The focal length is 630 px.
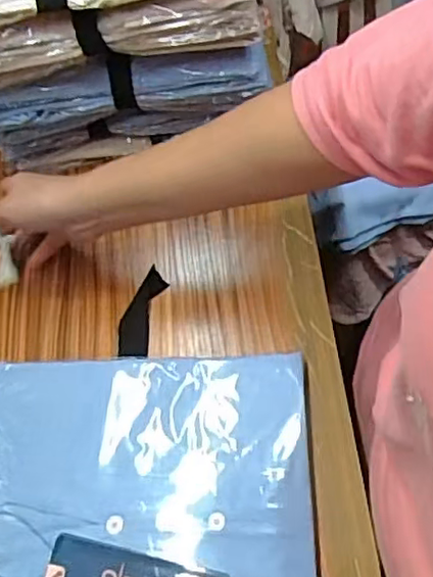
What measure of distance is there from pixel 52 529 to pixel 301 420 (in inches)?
7.34

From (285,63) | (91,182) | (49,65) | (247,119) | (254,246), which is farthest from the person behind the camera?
(285,63)

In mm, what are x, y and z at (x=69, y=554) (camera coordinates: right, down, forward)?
(-96, 173, 460)

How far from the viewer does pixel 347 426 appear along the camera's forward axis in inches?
19.82

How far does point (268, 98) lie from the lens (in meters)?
0.399

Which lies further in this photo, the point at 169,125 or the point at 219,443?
the point at 169,125

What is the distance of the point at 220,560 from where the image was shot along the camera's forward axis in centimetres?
44.6

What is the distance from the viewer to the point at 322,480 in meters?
0.489

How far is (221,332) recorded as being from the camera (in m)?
0.549

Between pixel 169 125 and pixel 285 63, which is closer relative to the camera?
pixel 169 125

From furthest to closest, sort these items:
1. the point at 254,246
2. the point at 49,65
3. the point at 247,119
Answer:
the point at 254,246, the point at 49,65, the point at 247,119

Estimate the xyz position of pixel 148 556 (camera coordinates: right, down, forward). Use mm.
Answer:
(-43, 173, 452)

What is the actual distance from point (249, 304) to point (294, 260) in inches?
2.20

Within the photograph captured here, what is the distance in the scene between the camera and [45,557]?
46.3 centimetres

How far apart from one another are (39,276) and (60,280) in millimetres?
19

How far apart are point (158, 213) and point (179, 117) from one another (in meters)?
0.159

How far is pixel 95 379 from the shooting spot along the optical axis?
1.673ft

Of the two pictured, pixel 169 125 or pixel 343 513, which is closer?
pixel 343 513

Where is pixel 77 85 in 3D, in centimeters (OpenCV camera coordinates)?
(-11.9, -17.4, 52.3)

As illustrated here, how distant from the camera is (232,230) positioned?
0.583 meters

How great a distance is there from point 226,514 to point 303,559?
0.191 ft

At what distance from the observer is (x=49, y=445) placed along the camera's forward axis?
495 millimetres

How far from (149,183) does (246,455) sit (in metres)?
0.207
